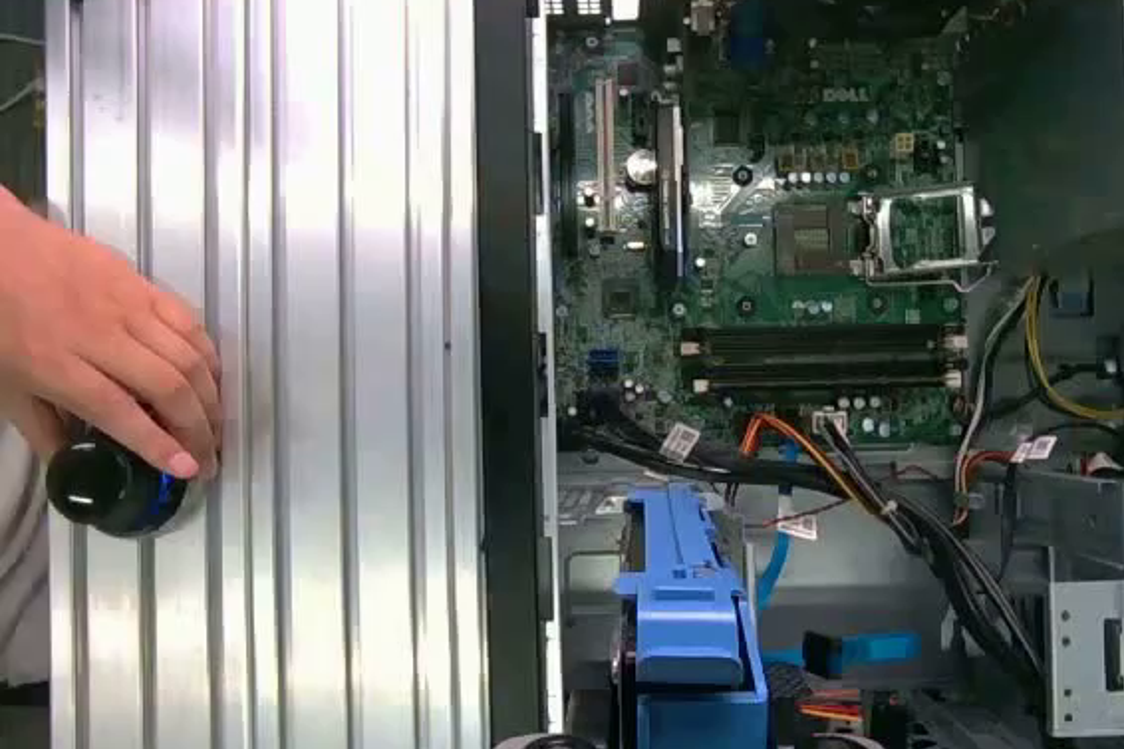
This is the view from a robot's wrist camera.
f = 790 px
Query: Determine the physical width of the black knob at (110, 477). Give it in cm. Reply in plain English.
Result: To fit around the black knob at (110, 477), the fingers should spread 4.2 cm.
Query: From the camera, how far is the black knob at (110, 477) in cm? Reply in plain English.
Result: From where the picture was taken, the black knob at (110, 477) is about 40.8 cm away.
